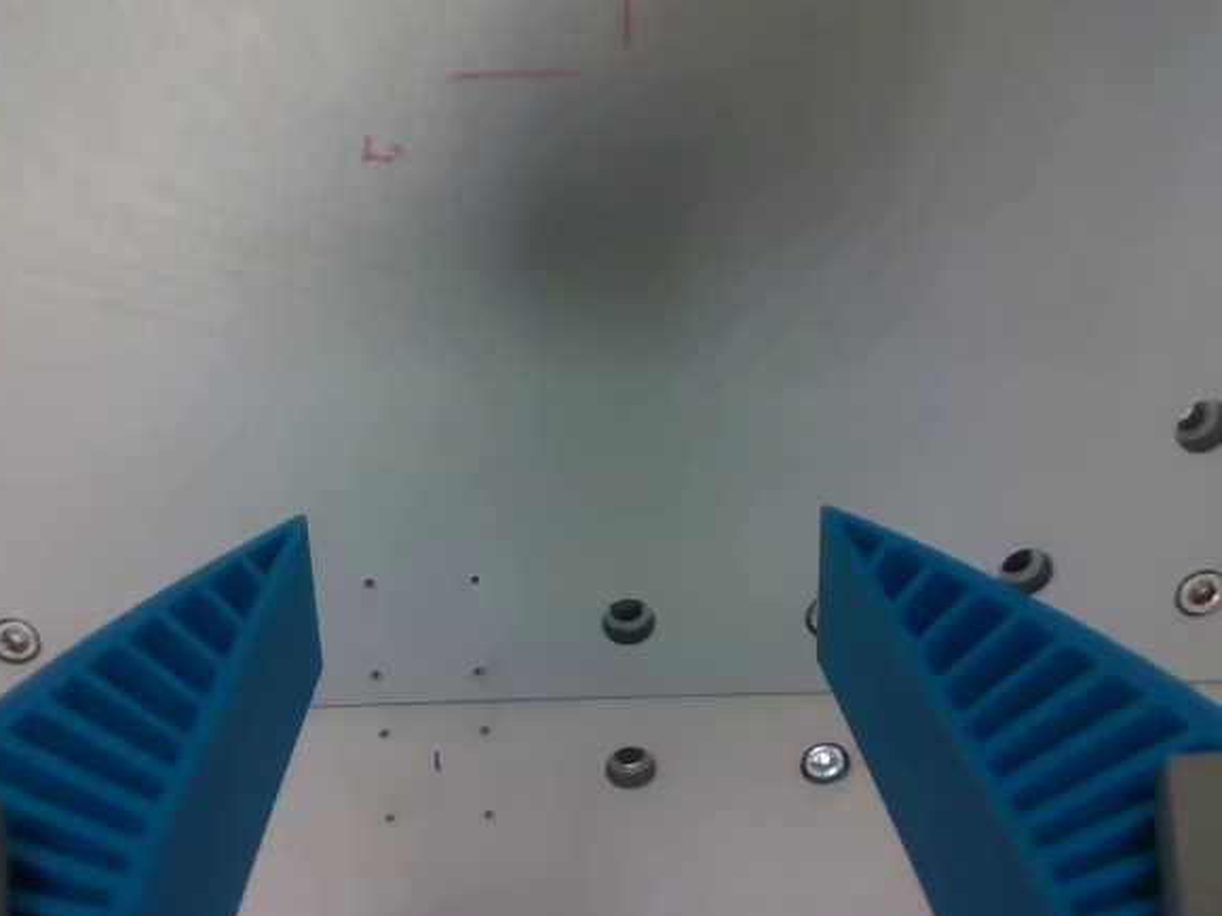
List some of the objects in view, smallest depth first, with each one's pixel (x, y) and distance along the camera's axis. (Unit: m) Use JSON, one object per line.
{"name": "black rubber grommet", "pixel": [1028, 570], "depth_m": 0.440}
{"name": "black rubber grommet", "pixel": [625, 621], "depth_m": 0.444}
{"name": "silver metal screw", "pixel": [824, 762], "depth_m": 0.465}
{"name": "black rubber grommet", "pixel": [627, 767], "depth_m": 0.466}

